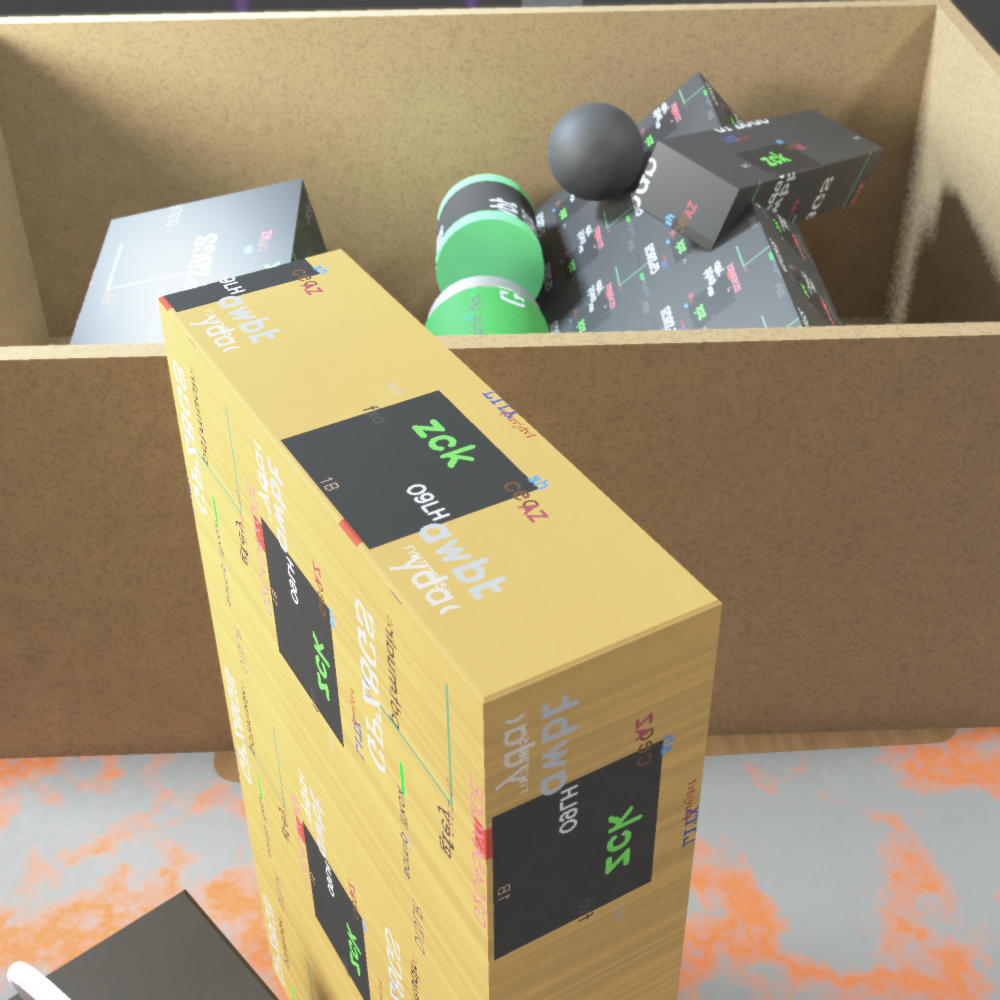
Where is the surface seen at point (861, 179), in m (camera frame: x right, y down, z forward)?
(0.212, -0.188, 0.839)

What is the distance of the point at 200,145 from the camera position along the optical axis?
0.91 meters

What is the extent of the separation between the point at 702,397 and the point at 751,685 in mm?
165

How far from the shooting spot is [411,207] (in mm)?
939

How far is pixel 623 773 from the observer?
308mm

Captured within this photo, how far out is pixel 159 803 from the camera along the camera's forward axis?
0.66 metres

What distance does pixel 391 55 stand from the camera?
34.56 inches

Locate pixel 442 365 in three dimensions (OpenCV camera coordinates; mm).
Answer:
(-15, -35, 367)

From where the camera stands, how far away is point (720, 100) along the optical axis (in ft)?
2.82

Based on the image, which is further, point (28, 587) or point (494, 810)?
point (28, 587)

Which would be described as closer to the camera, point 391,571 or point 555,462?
point 391,571

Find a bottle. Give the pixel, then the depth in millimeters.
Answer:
(488,234), 786 millimeters

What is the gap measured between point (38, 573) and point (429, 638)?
1.229ft

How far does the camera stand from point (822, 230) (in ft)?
3.15

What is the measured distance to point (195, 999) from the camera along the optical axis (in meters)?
0.47

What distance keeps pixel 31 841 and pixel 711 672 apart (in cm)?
43.7

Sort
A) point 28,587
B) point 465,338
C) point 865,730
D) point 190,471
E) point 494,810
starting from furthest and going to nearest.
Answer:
point 865,730
point 28,587
point 465,338
point 190,471
point 494,810

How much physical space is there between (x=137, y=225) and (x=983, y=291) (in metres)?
0.47
